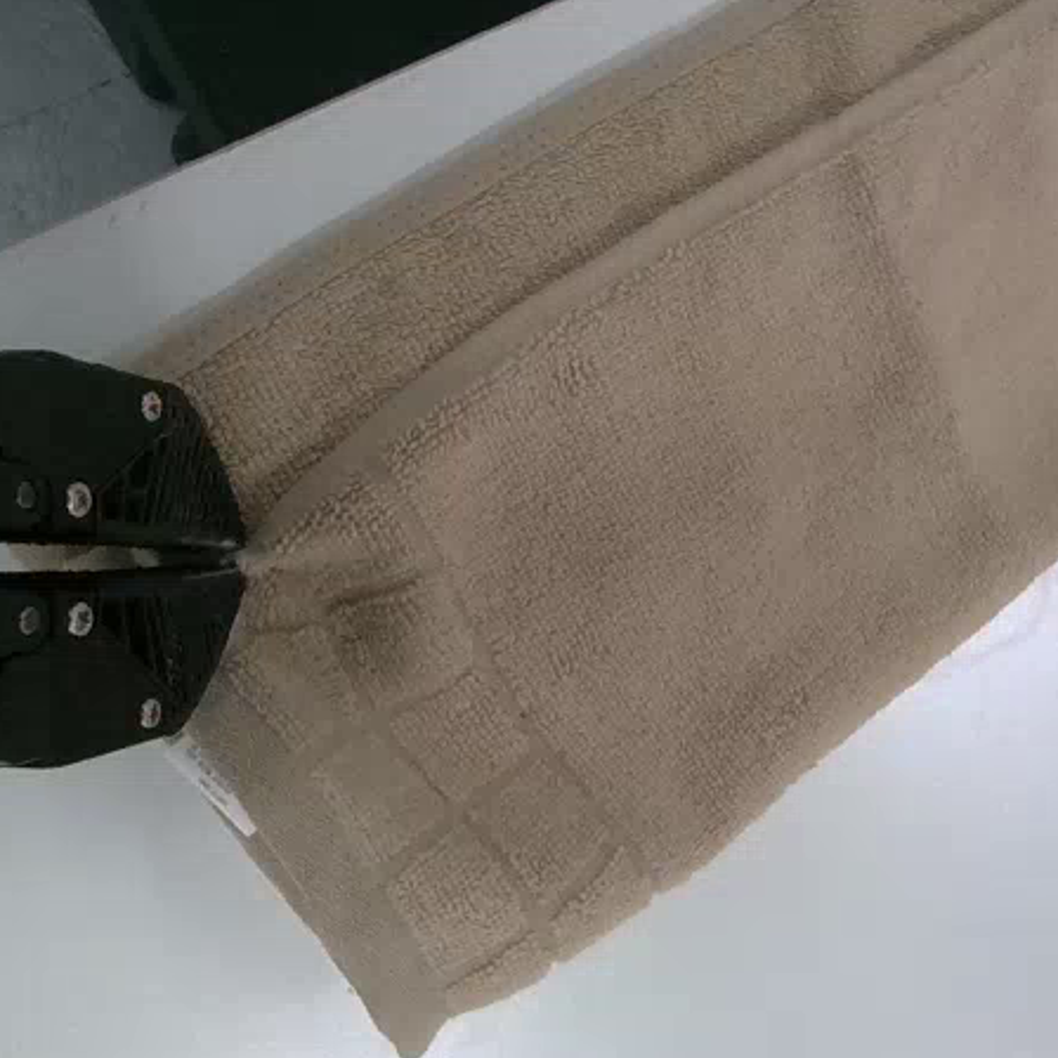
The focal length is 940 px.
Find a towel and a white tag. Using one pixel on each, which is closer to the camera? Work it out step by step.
Towel: at (652, 435), depth: about 22.6 cm
White tag: at (187, 754), depth: about 19.7 cm
Comparison: 19.7 < 22.6
Answer: white tag
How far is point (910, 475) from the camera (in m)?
0.255
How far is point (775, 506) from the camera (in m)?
0.242
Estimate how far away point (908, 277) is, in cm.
24.4
